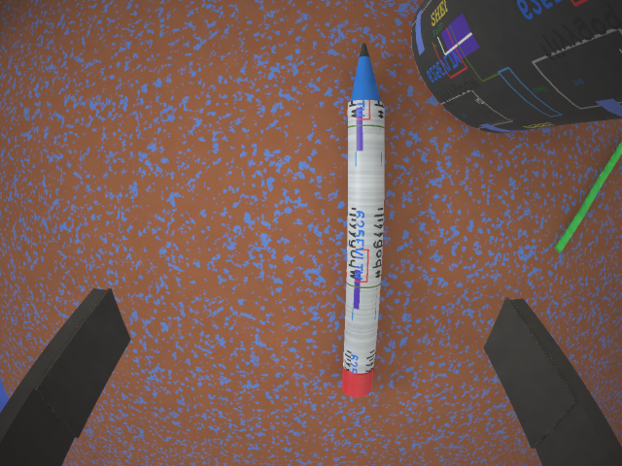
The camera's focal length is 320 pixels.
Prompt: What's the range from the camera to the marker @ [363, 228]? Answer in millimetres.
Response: 106 mm.

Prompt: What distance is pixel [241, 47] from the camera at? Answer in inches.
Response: 4.2 in.

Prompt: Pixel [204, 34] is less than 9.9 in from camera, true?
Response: Yes.

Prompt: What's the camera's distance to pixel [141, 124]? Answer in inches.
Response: 4.4 in.

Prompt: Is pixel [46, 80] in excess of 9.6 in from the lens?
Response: No.

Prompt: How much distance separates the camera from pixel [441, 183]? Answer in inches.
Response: 4.6 in.

